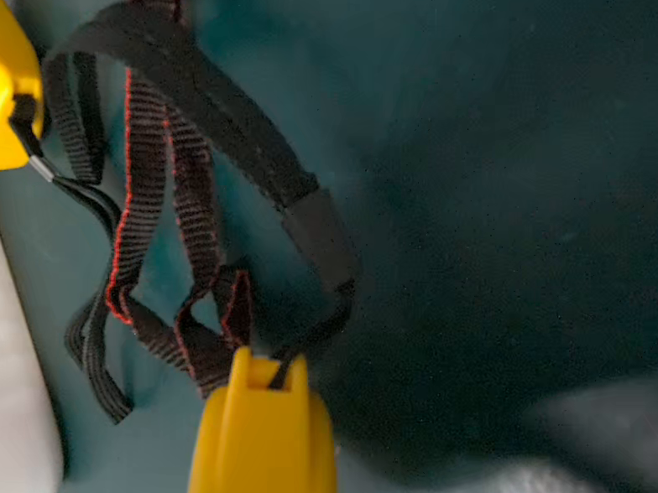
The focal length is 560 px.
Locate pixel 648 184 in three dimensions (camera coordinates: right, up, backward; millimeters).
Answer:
(43, 8, -84)

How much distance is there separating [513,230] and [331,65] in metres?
0.046

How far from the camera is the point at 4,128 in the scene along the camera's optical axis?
187mm

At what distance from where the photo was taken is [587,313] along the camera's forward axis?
3.65 inches

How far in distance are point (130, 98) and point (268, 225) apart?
0.153 feet

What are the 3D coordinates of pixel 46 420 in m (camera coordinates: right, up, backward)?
(-0.135, -0.077, -0.255)

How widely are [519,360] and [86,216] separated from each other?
0.518 ft

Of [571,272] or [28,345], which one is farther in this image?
[28,345]

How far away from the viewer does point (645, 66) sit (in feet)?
0.266

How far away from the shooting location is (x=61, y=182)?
0.569ft

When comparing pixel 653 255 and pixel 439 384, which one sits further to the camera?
pixel 439 384

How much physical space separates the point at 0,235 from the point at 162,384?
145 millimetres

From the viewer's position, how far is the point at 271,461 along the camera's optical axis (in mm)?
82

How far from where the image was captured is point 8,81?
0.582 ft

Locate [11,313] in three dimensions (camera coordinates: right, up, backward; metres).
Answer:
(-0.155, -0.030, -0.257)

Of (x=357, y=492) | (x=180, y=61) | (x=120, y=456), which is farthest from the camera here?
(x=120, y=456)

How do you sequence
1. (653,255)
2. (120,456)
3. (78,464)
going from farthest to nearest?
(78,464) > (120,456) > (653,255)

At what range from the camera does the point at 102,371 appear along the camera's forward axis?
20.1 centimetres

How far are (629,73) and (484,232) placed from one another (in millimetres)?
30

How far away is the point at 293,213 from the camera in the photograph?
9.9cm

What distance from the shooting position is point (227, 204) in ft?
0.467
